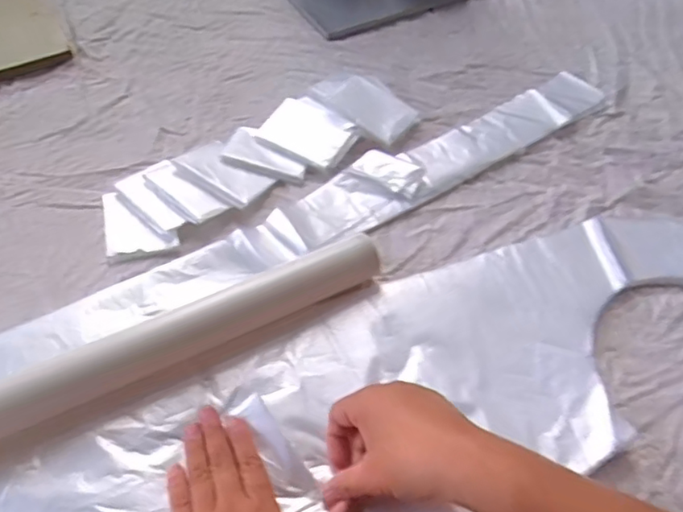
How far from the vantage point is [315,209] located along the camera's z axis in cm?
54.5

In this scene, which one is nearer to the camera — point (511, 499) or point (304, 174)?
point (511, 499)

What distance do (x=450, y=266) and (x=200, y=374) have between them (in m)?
0.227

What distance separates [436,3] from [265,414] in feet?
1.969

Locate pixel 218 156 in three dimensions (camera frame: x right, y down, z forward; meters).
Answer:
(-0.120, -0.097, 0.574)

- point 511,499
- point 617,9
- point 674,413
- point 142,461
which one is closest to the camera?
point 511,499

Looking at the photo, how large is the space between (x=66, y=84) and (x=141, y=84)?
8.6 centimetres

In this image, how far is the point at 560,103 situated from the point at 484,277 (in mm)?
254

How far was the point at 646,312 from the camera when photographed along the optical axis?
0.509 m

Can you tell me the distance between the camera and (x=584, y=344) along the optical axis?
1.549ft

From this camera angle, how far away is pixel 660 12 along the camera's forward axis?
778 millimetres

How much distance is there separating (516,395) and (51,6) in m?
0.710

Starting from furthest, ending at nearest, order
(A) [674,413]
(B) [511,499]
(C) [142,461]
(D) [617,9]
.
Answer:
(D) [617,9]
(A) [674,413]
(C) [142,461]
(B) [511,499]

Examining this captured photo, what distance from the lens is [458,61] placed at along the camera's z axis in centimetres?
71.1

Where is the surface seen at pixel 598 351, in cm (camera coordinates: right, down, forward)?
(20.1, 7.5, 48.1)

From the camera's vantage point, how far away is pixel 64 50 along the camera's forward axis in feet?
2.243

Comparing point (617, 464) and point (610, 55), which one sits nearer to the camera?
point (617, 464)

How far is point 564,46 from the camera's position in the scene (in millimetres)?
729

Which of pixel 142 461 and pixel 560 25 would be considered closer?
pixel 142 461

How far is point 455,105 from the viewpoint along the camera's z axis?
66.2cm

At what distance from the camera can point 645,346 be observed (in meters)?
0.487

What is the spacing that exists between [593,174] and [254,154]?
13.14 inches

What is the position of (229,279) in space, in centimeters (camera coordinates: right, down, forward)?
(-9.3, 2.0, 48.8)
